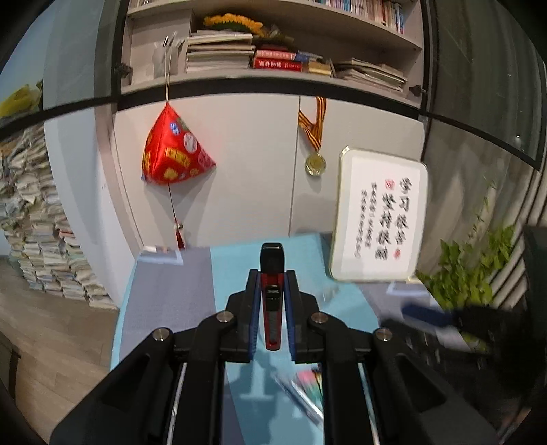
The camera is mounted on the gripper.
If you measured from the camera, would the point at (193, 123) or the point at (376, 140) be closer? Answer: When the point at (193, 123) and the point at (376, 140) are compared by distance to the camera, the closer is the point at (193, 123).
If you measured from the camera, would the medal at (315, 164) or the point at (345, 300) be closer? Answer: When the medal at (315, 164) and the point at (345, 300) are compared by distance to the camera, the closer is the point at (345, 300).
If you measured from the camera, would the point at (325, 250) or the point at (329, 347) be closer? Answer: When the point at (325, 250) and the point at (329, 347) are compared by distance to the camera, the closer is the point at (329, 347).
